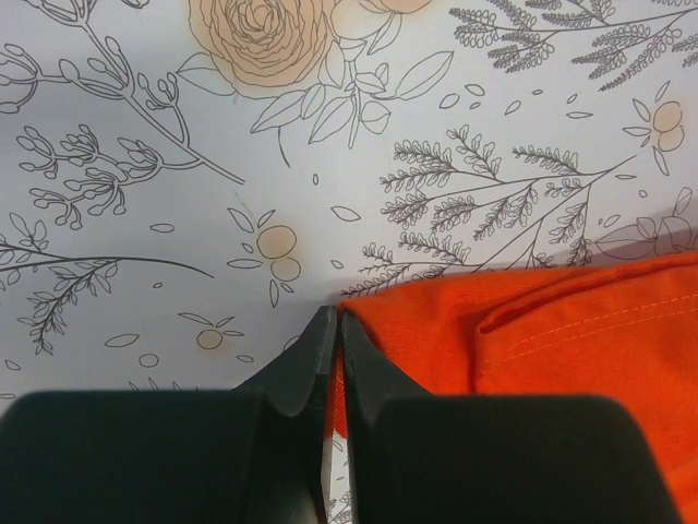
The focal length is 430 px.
What's the camera depth reading for the spot at (343, 73)?
about 12.4 centimetres
Which of the spot at (158, 350) or the spot at (51, 62) is the shorter distance from the camera?
the spot at (51, 62)
Estimate the distance between the camera and the spot at (23, 341).
about 13.9 centimetres
Is the spot at (116, 116) at less than 7 centimetres from the camera?
no
